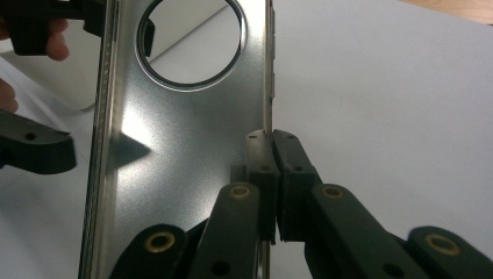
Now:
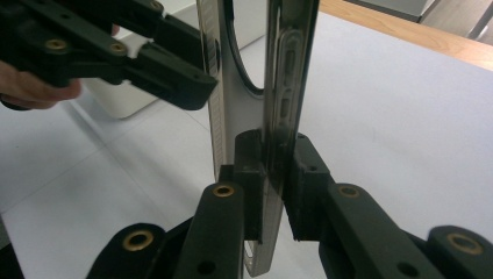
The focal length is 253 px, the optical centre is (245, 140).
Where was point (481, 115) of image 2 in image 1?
[455, 71]
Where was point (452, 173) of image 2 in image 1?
[420, 137]
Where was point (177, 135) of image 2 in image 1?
hidden
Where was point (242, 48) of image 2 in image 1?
[205, 21]
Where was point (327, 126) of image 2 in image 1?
[292, 98]
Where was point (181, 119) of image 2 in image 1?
hidden
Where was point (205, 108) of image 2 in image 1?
hidden
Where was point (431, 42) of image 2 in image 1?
out of view
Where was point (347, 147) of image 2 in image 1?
[311, 118]
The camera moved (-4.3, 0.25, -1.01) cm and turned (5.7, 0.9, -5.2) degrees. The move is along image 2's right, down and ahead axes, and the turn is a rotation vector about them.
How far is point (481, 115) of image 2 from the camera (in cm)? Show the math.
Match in image 1: (455, 71)
Lens distortion: small
Corrected for the turn = (455, 71) rotated by (-5.7, -0.9, 5.2) degrees = (449, 116)
Disparity in x = 449 - 481 = -32 px
Pixels from centre = 449 - 245 = 204 px
Depth = (focal length · move right - pixels from centre · move ahead) / disparity = (253 · (-4.3) - 204 · (-1.01)) / (-32) = (-1087.9 - (-206.04)) / (-32) = -881.86 / (-32) = 27.6 cm
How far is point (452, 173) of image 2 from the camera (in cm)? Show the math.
Match in image 1: (420, 137)
Lens distortion: small
Corrected for the turn = (420, 137) rotated by (-5.7, -0.9, 5.2) degrees = (414, 178)
Disparity in x = 414 - 452 = -38 px
Pixels from centre = 414 - 245 = 169 px
Depth = (focal length · move right - pixels from centre · move ahead) / disparity = (253 · (-4.3) - 169 · (-1.01)) / (-38) = (-1087.9 - (-170.69)) / (-38) = -917.21 / (-38) = 24.1 cm
